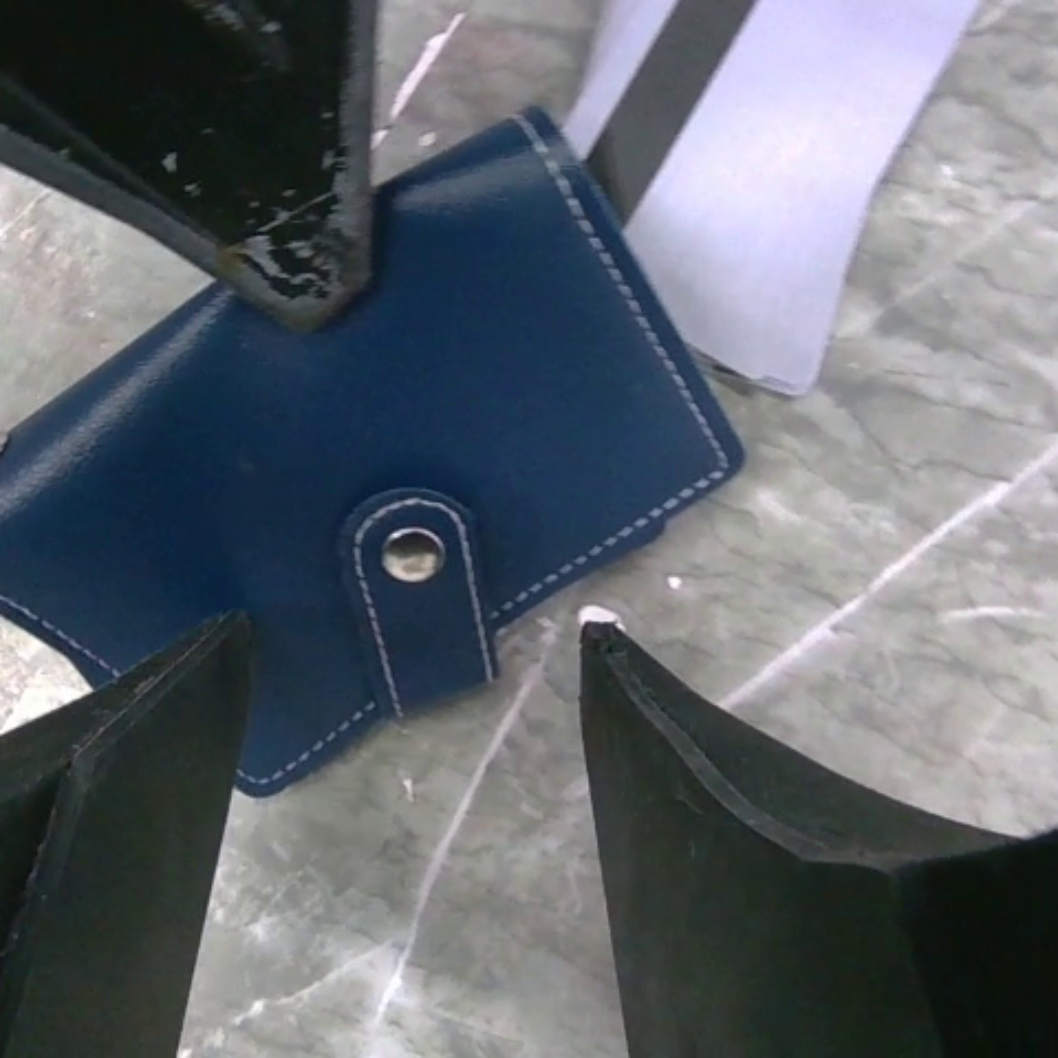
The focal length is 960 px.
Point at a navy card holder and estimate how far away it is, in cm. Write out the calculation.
Pixel: (360, 479)
Opposite edges: (82, 669), (643, 280)
Size in the image = sqrt((643 - 82)^2 + (669 - 280)^2) = 683 px
True size ≈ 10.3 cm
Distance from the camera = focal length * true size / size in the image = 960 * 10.3 / 683 = 14.5 cm
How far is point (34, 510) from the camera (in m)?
0.137
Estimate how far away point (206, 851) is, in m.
0.125
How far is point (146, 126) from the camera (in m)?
0.099
